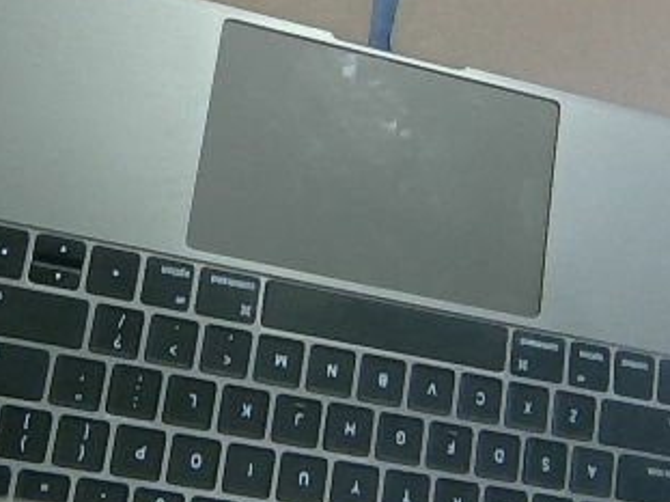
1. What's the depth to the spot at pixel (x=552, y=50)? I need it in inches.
16 in
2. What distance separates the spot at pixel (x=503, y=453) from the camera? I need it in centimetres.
37 cm
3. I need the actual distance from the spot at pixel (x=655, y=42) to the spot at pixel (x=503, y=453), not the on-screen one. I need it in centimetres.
18 cm
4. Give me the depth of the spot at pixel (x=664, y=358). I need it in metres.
0.40 m
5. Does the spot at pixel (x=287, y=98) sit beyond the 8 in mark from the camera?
yes
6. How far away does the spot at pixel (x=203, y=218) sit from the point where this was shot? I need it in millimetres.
345 mm
